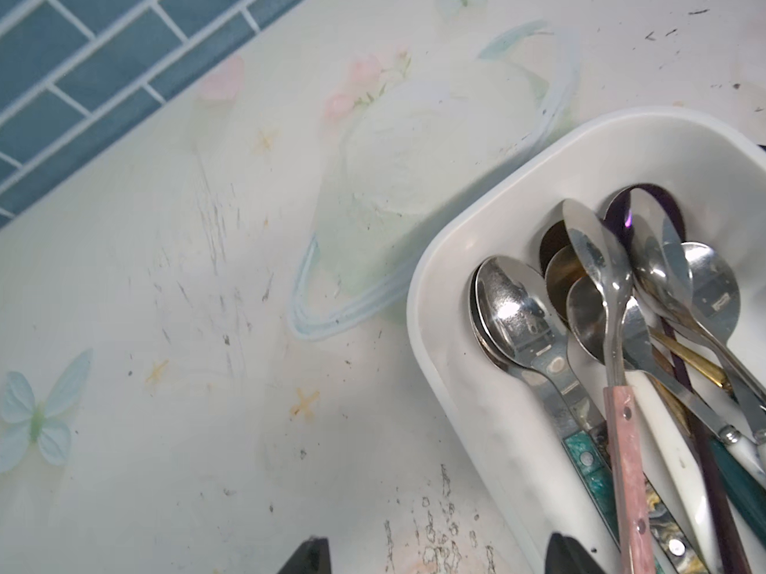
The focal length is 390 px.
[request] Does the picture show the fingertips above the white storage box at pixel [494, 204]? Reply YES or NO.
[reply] NO.
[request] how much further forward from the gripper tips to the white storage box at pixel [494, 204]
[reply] 5.2 in.
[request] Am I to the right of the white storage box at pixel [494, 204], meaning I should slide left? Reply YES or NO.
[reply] NO.
